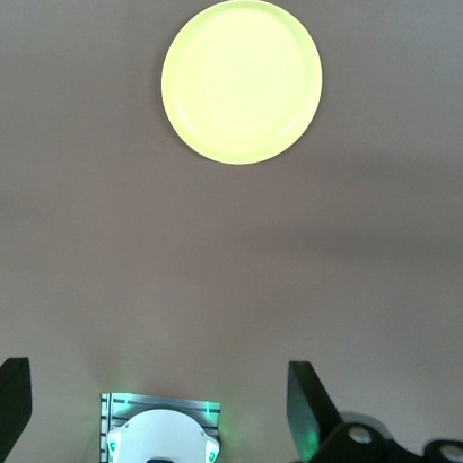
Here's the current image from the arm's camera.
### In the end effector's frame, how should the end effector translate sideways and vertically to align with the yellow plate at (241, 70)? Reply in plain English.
It's 7.1 cm to the right and 18.5 cm up.

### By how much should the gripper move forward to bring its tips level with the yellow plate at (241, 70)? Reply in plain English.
Roughly 37.0 cm ahead of the tips.

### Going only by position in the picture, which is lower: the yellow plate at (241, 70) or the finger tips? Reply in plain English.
The finger tips are lower in the picture.

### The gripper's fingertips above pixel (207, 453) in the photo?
Yes.

